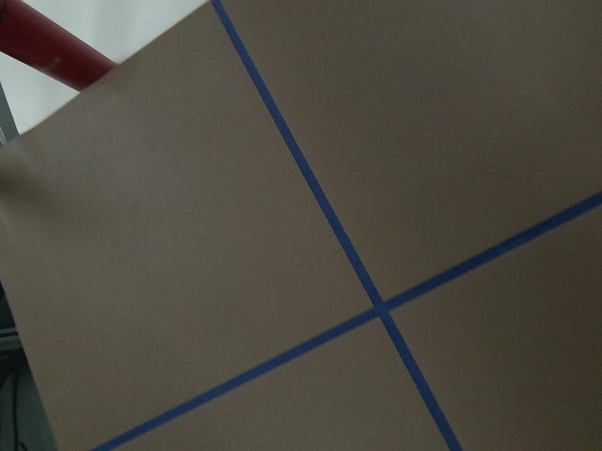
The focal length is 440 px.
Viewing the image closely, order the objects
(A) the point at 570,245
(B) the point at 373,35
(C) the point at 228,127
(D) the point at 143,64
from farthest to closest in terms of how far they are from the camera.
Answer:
(D) the point at 143,64, (C) the point at 228,127, (B) the point at 373,35, (A) the point at 570,245

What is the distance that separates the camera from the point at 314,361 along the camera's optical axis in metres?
0.42

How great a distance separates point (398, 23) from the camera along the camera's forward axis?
434 millimetres

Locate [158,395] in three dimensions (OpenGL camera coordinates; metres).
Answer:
(-0.152, -0.178, -0.465)

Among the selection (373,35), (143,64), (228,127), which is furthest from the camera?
(143,64)

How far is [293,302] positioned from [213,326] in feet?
0.29

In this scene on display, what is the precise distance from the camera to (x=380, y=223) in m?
0.42

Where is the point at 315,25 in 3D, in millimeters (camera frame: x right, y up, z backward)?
(15, 212, -458)

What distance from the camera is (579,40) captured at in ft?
1.26

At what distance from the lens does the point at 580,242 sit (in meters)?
0.37

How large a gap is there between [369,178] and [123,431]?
375mm

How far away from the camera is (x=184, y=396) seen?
0.46 meters

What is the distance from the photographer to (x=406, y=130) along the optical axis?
1.377 ft

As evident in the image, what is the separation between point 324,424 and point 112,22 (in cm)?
56.5

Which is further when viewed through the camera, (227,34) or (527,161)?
(227,34)

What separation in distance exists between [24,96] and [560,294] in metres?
0.70

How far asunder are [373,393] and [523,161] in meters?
0.25

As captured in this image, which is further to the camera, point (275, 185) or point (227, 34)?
point (227, 34)

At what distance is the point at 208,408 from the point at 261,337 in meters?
0.09

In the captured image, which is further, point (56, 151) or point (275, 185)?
point (56, 151)

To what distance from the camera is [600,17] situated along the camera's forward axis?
38.2 cm

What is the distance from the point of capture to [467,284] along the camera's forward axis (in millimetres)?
391

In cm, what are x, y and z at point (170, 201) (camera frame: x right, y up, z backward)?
(-14.5, 2.9, -48.5)
